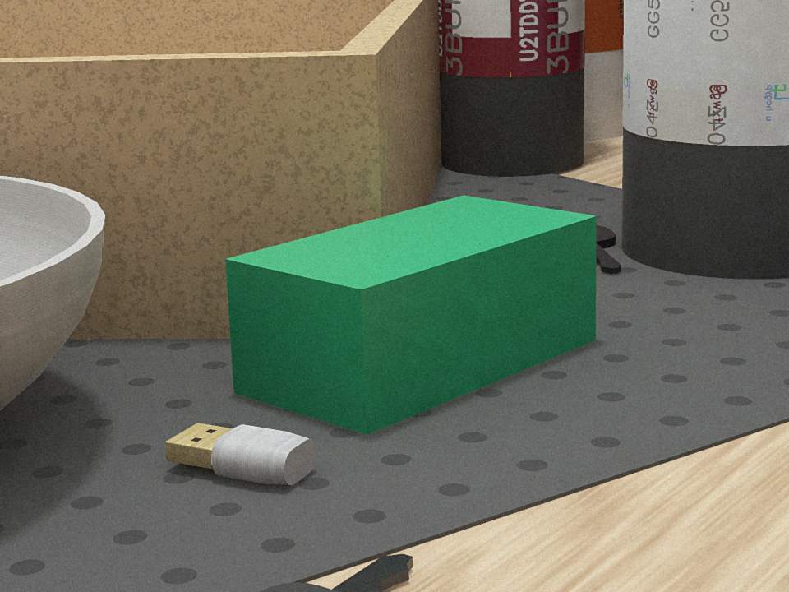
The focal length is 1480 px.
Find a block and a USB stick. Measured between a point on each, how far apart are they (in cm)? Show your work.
Block: pixel (410, 308), depth ≈ 33.0 cm
USB stick: pixel (245, 453), depth ≈ 29.8 cm
Difference across the image ≈ 4.4 cm
Depth difference = 33.0 - 29.8 = 3.2 cm
Straight-line distance = √(difference across the image² + depth difference²) = √(4.4² + 3.2²) = 5.4 cm
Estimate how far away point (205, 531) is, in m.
0.28
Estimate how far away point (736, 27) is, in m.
0.42
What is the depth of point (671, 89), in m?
0.43
